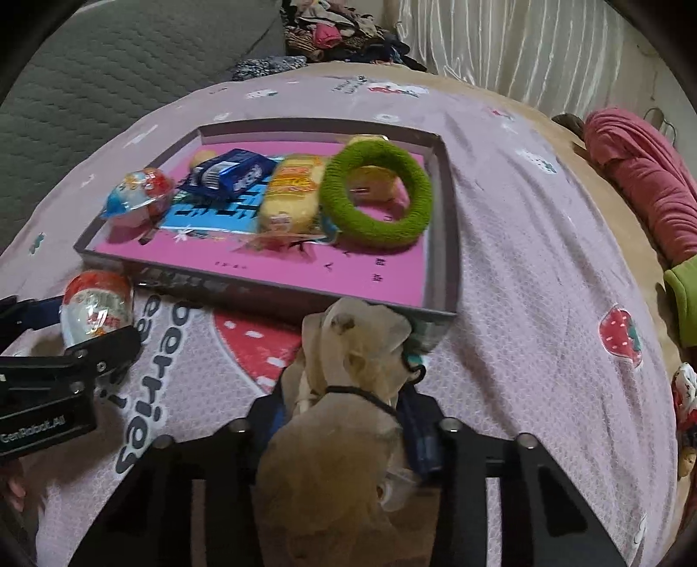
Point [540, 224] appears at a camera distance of 0.195 m.
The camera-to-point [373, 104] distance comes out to 0.346 m.
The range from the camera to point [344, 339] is 0.096 m.
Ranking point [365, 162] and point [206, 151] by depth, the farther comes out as point [206, 151].
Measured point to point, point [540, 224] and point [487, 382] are 0.179 m apart.
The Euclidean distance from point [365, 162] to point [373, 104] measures 0.300 m.
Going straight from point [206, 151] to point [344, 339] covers 0.245 m.
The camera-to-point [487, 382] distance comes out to 0.116 m.
